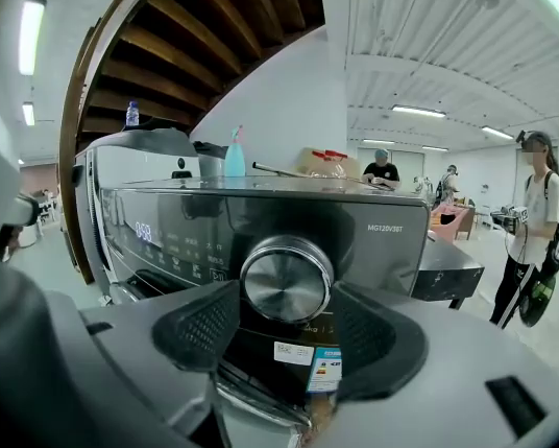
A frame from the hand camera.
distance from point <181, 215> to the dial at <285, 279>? 10.8 cm.
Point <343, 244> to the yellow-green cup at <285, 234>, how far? I can't find the yellow-green cup in this picture.
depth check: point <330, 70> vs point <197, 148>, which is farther Point <330, 70>.
